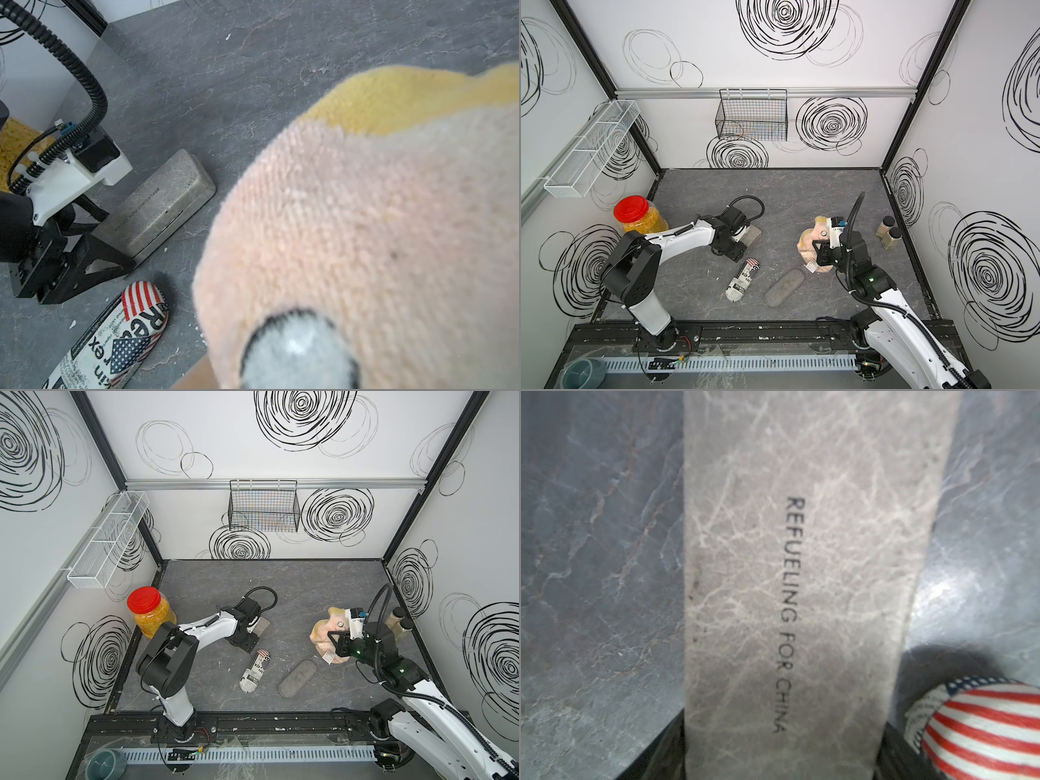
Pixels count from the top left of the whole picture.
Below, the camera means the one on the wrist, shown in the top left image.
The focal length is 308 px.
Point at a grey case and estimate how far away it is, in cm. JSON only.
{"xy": [163, 203], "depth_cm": 34.3}
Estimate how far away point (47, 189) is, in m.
0.278
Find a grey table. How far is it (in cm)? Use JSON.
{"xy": [466, 11], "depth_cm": 31.6}
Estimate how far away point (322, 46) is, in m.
0.387
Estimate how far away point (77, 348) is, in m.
0.304
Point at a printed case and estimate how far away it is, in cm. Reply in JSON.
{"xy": [104, 359], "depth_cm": 29.2}
